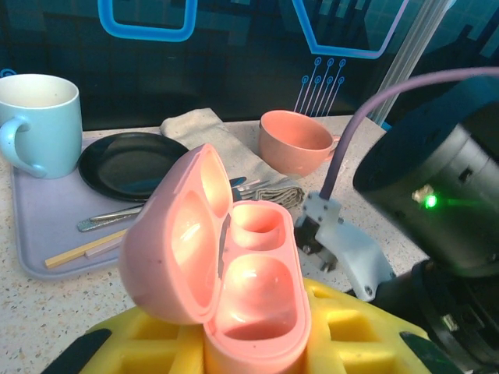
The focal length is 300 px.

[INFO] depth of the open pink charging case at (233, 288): 2.7 inches
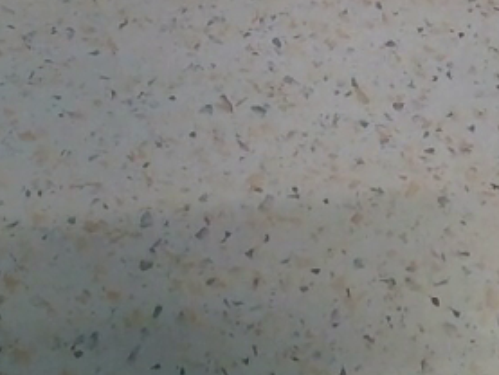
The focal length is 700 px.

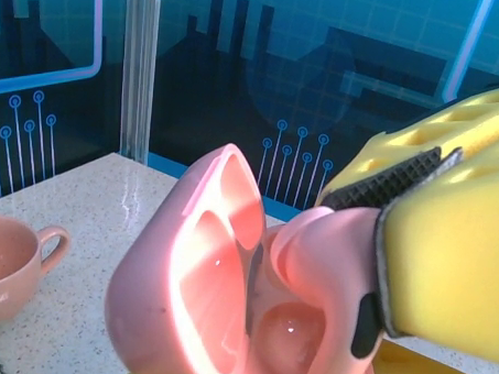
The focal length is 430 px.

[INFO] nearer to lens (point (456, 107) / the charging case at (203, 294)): the charging case at (203, 294)
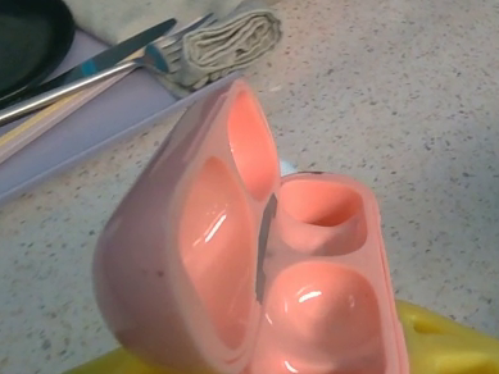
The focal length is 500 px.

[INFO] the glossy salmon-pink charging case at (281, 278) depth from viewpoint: 2.9 inches
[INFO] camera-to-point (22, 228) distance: 11.7 inches
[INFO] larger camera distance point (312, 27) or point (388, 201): point (312, 27)
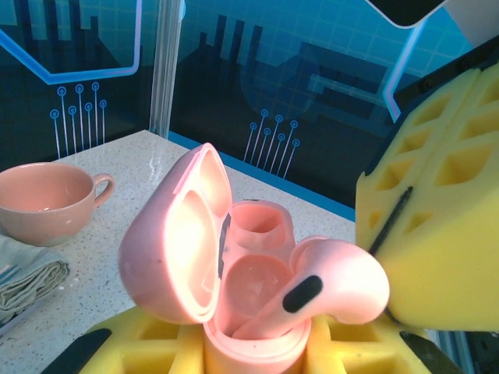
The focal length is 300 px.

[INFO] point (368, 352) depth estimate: 2.4 inches
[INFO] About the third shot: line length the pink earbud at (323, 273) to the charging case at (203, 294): 0.8 inches
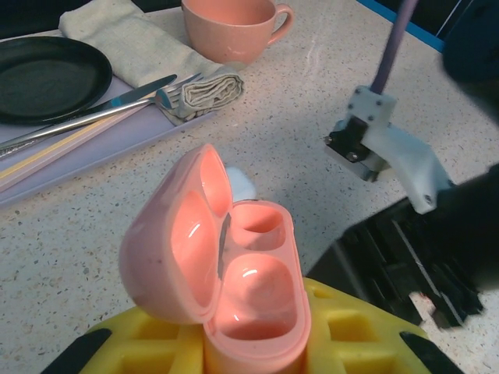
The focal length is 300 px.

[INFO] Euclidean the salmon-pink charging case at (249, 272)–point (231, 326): 0.5 inches
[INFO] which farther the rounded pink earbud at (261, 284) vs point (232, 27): point (232, 27)
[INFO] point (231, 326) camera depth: 2.6 inches
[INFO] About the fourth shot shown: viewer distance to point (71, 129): 13.2 inches
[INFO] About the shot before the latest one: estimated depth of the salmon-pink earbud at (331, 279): 2.1 inches
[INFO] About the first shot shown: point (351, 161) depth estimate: 23.2 inches
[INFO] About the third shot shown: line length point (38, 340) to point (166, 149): 18.2 inches
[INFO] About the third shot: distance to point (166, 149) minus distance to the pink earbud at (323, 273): 30.5 inches
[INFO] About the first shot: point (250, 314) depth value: 2.6 inches
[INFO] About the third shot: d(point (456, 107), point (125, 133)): 30.2 inches
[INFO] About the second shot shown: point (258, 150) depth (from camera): 7.5 inches
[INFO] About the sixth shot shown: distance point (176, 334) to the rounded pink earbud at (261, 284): 0.9 inches
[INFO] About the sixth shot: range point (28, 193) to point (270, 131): 9.8 inches
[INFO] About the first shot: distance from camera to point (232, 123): 23.3 inches
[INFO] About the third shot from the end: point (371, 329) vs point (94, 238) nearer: point (371, 329)
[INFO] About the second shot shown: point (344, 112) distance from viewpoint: 7.9 inches
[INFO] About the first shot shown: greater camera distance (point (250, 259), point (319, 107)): point (319, 107)
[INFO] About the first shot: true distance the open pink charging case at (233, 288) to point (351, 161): 22.1 inches
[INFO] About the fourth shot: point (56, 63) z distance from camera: 13.8 inches
